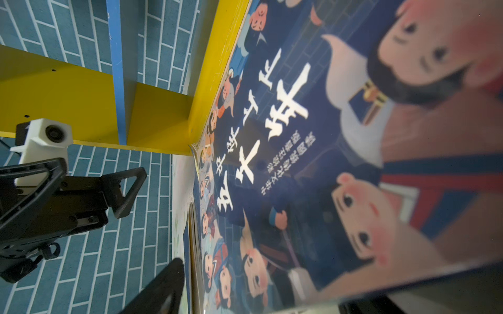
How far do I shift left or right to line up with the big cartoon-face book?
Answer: 1.6 in to the right.
